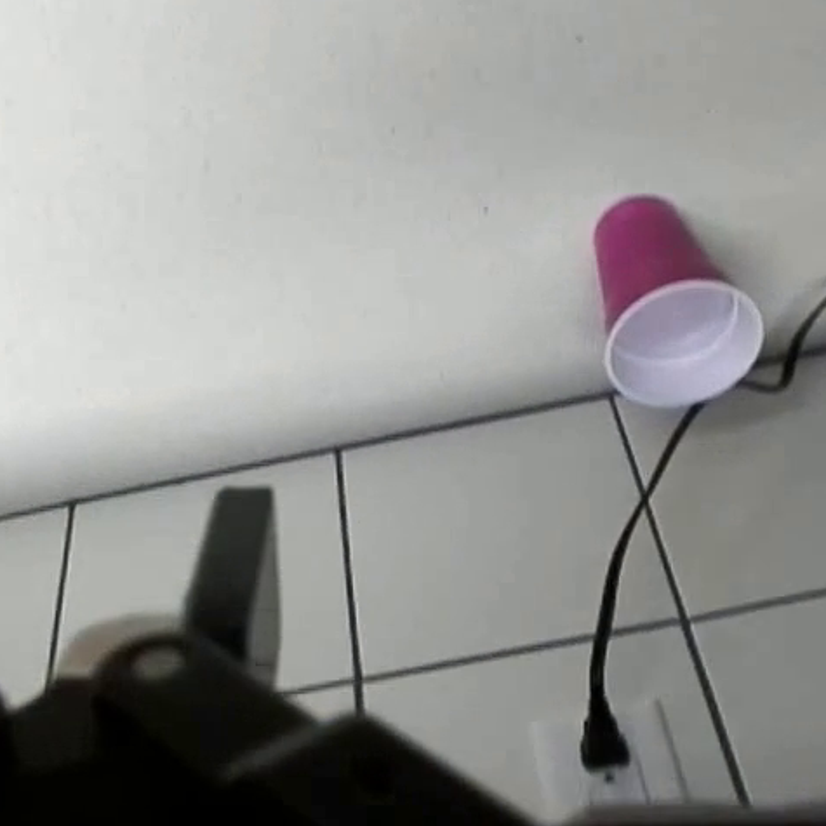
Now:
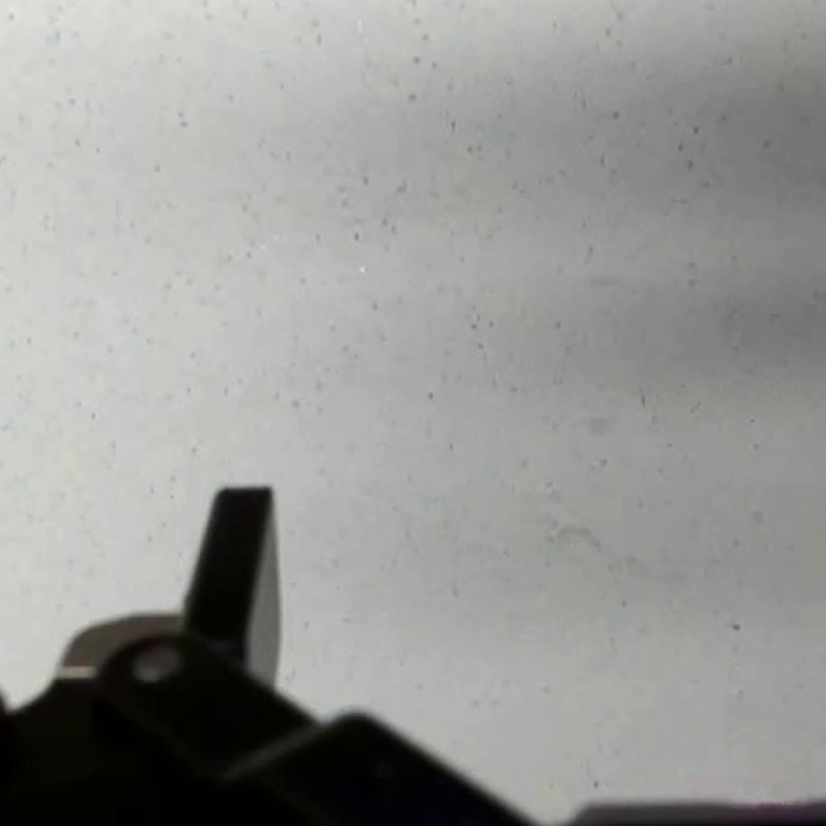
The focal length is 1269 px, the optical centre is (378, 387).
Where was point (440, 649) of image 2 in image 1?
[330, 112]
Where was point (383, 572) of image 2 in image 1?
[266, 50]
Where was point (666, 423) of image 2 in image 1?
out of view
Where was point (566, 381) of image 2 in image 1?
out of view
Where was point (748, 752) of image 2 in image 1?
[607, 153]
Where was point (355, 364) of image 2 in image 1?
out of view
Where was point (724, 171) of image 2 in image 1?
out of view
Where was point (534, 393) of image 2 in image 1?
out of view
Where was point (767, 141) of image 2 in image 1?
out of view
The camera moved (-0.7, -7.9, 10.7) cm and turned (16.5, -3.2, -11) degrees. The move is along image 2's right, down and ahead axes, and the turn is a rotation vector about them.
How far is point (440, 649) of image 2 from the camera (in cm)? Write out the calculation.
In image 1: (330, 112)
Lens distortion: small
Corrected for the turn = (330, 112) rotated by (-16.5, 3.2, 11) degrees = (419, 482)
Parallax in y = 482 - 649 = -167 px
Pixels from centre = 482 - 387 = 95 px
Depth = (focal length × move down - pixels from centre × move ahead) / parallax = (1269 × (-7.9) - 95 × 10.7) / (-167) = (-10025.1 - 1016.5) / (-167) = -11041.6 / (-167) = 66.1 cm
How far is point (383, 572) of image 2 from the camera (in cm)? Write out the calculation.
In image 1: (266, 50)
Lens distortion: small
Corrected for the turn = (266, 50) rotated by (-16.5, 3.2, 11) degrees = (369, 414)
Parallax in y = 414 - 572 = -158 px
Pixels from centre = 414 - 387 = 27 px
Depth = (focal length × move down - pixels from centre × move ahead) / parallax = (1269 × (-7.9) - 27 × 10.7) / (-158) = (-10025.1 - 288.9) / (-158) = -10314 / (-158) = 65.3 cm
